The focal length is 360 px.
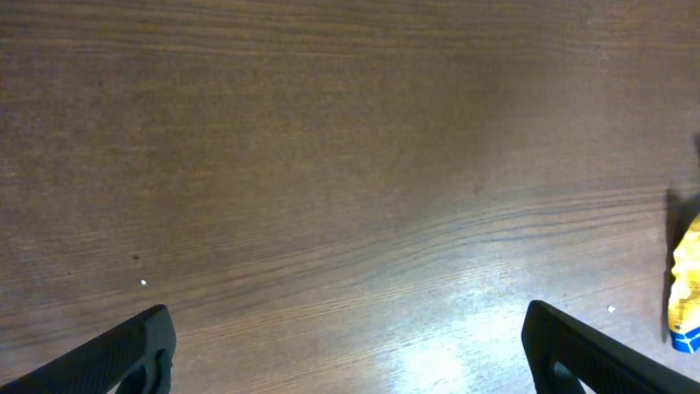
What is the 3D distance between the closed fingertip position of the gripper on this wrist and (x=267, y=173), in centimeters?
16.8

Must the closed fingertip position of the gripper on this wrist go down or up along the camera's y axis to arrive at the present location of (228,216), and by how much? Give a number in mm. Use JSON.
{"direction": "up", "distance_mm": 22}

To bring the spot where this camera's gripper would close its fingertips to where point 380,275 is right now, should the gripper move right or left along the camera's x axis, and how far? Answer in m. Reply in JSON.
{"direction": "right", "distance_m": 0.024}

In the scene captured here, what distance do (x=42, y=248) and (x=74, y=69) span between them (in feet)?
0.35

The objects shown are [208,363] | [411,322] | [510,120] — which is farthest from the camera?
[510,120]

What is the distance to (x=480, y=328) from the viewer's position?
0.32 meters

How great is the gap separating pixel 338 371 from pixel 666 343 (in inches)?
15.88

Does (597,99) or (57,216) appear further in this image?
(597,99)

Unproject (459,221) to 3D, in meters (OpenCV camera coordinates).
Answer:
(0.093, 0.020, 0.302)

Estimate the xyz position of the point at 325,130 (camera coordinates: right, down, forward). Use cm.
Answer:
(-1.8, -4.9, 25.7)

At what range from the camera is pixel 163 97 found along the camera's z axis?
0.725 ft

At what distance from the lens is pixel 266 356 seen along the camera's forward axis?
0.25m

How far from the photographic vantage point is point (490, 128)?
12.05 inches

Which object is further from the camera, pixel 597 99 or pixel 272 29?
pixel 597 99

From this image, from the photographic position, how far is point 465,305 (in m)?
0.31

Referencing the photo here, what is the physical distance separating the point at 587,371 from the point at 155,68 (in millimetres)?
252

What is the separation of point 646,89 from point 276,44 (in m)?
0.39

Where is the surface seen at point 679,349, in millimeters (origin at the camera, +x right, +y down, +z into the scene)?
(381, 175, 407)

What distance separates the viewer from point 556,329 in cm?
8.1

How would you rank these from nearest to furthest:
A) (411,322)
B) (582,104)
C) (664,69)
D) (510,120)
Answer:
(411,322) → (510,120) → (582,104) → (664,69)

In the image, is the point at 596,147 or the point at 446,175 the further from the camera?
the point at 596,147

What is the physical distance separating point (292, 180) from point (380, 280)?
0.344 ft

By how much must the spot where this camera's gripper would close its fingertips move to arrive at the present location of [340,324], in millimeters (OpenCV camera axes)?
(-7, 63, 176)

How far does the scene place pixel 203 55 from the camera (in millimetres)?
227

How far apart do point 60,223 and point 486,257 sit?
312 mm

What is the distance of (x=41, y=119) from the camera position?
7.90 inches

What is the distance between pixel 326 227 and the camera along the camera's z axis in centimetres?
26.2
